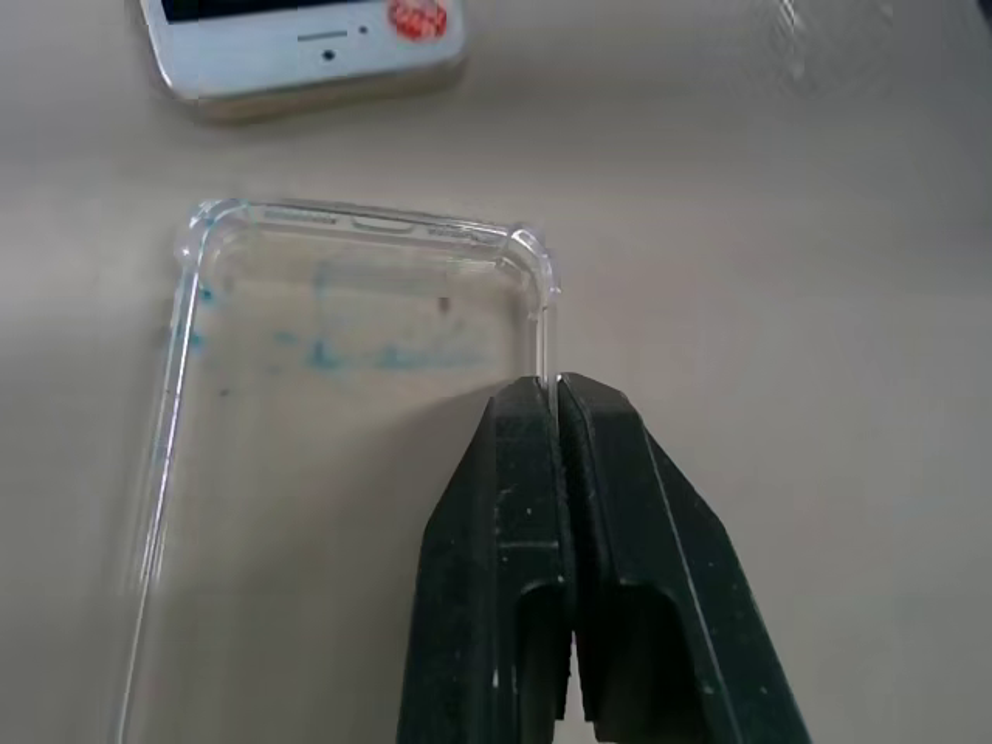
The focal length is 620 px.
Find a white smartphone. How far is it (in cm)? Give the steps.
Location: (222, 50)
Edge pixels: (154, 51), (462, 51)
Size in pixels = 462 − 154 = 308 px
Physical size ≈ 5.4 cm
Distance = focal length × physical size / size in pixels = 620 × 5.4 / 308 = 10.9 cm
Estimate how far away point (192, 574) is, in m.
0.08
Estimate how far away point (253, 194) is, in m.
0.10
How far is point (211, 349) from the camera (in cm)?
9.6
